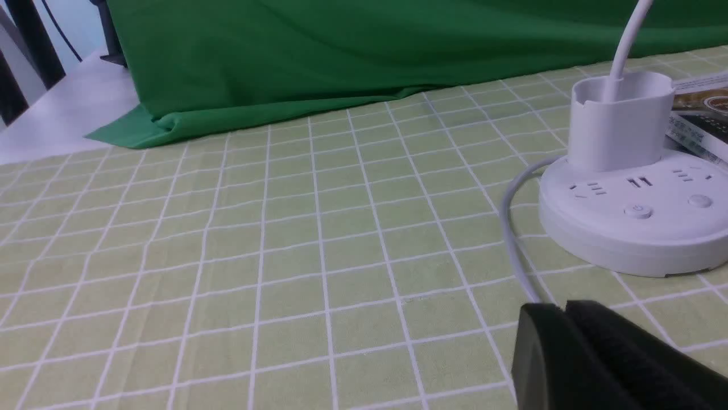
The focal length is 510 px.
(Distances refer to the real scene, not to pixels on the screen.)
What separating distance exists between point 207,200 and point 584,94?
0.332 m

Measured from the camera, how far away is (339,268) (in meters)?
0.375

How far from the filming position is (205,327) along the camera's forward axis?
1.133 feet

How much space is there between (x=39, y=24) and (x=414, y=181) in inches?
39.06

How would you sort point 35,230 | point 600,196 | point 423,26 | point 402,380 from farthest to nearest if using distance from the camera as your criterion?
1. point 423,26
2. point 35,230
3. point 600,196
4. point 402,380

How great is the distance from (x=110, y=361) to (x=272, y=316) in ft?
0.347

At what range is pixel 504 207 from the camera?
0.402m

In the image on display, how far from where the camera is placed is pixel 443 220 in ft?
1.327

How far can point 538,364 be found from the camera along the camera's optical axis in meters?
0.098

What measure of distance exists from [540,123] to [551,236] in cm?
17.9

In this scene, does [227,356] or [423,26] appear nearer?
[227,356]

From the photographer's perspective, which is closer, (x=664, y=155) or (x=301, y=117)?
(x=664, y=155)

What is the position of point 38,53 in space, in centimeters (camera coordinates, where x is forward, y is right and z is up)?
(105.9, -67.5, 32.5)

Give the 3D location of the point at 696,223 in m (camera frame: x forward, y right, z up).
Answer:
(0.321, 0.205, -0.008)

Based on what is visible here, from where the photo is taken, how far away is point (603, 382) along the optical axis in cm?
8.7

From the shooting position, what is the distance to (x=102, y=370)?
32.7 cm

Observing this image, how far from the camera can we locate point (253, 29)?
22.71 inches

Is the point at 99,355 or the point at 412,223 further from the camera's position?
the point at 412,223

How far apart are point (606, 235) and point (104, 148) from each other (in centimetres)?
54.6

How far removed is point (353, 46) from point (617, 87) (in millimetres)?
315

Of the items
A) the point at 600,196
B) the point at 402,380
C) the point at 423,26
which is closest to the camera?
the point at 402,380

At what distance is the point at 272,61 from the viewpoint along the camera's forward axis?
595 mm

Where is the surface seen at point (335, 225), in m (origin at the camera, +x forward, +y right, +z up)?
(0.419, -0.026, -0.011)
